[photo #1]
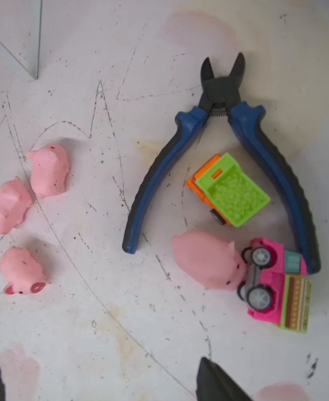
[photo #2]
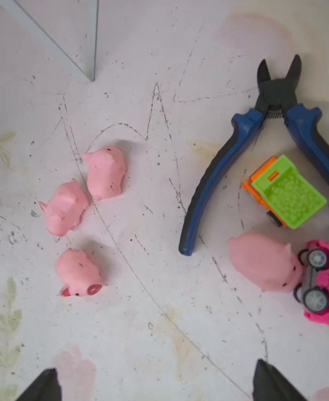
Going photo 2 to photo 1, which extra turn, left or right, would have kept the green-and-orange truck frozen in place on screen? left
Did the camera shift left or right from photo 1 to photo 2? left
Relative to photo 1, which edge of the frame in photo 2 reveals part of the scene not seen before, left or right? left
